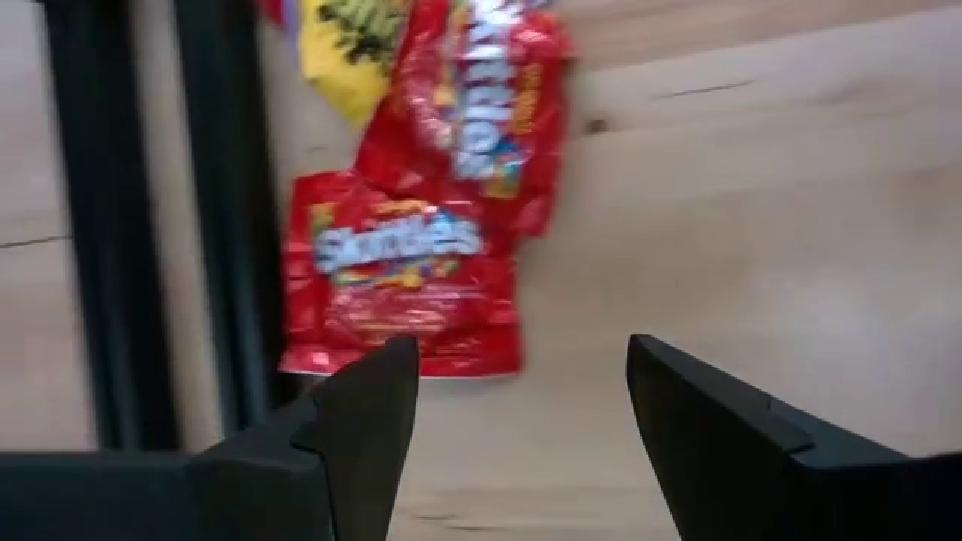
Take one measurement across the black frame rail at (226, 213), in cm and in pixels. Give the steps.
True span: about 2.5 cm
Edge pixels: (200, 216), (275, 208)
Span in pixels = sqrt((275 - 200)^2 + (216 - 208)^2) = 75 px
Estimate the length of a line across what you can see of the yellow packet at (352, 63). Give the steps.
True span: about 2.9 cm
Edge pixels: (301, 63), (393, 63)
Span in pixels = 393 - 301 = 92 px
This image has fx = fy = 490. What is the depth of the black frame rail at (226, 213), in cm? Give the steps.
Distance = focal length * true span / span in pixels = 490 * 2.5 / 75 = 16.3 cm
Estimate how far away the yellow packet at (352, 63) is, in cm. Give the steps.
Distance = focal length * true span / span in pixels = 490 * 2.9 / 92 = 15.4 cm
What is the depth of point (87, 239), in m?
0.172
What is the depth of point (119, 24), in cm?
17.2
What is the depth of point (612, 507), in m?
0.156
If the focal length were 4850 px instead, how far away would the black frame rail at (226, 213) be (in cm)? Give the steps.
Distance = focal length * true span / span in pixels = 4850 * 2.5 / 75 = 161.7 cm
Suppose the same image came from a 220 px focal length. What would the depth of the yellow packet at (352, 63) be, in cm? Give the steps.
Distance = focal length * true span / span in pixels = 220 * 2.9 / 92 = 6.9 cm
